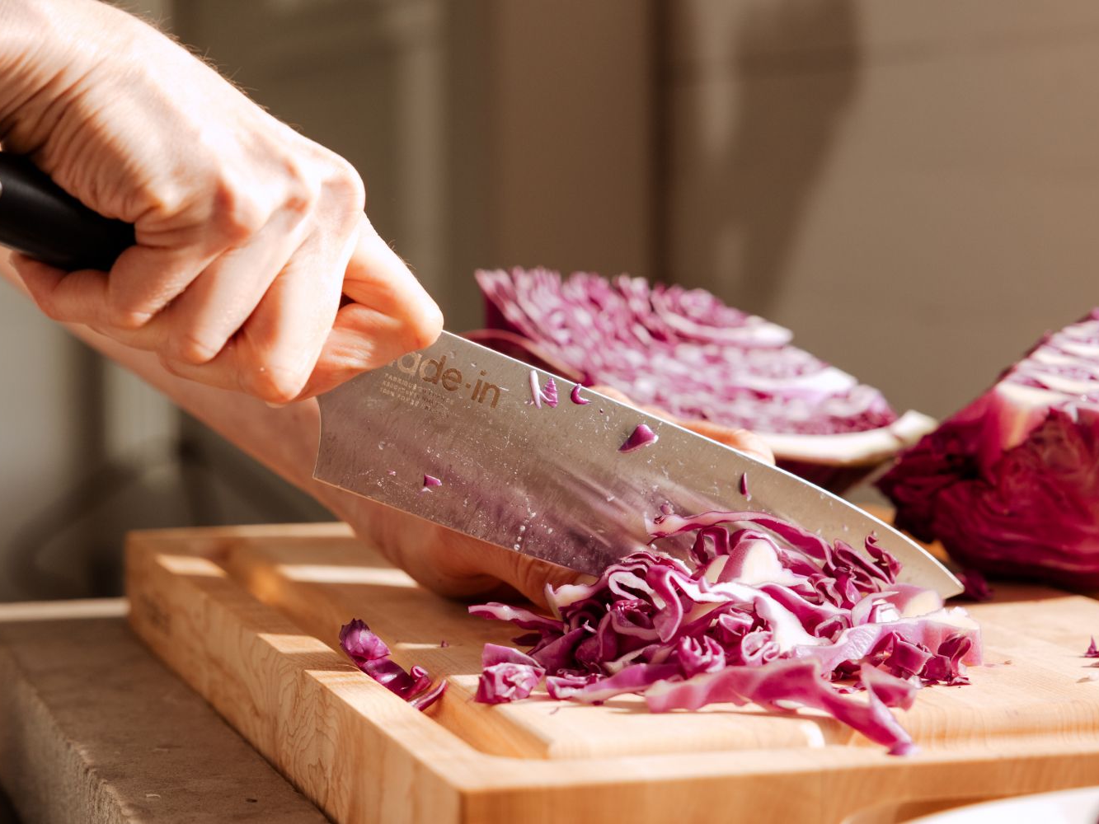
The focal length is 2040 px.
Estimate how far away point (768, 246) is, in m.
0.973
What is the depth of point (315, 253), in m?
0.484
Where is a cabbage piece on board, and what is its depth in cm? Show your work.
Pixel: (696, 367)
Edge pixels: (477, 278), (909, 442)
Size in the image = √((909 − 477)² + (442 − 278)²) = 462 px
True size ≈ 16.5 cm
Distance = focal length × true size ÷ size in the image = 2040 × 16.5 ÷ 462 = 72.9 cm
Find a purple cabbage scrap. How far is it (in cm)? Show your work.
Pixel: (387, 667)
Edge pixels: (341, 629), (433, 703)
Size in the image = √((433 − 341)² + (703 − 629)²) = 118 px
True size ≈ 3.1 cm
Distance = focal length × true size ÷ size in the image = 2040 × 3.1 ÷ 118 = 53.6 cm
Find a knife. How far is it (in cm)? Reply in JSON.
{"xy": [443, 411], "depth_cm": 55.4}
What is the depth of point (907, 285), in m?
0.865
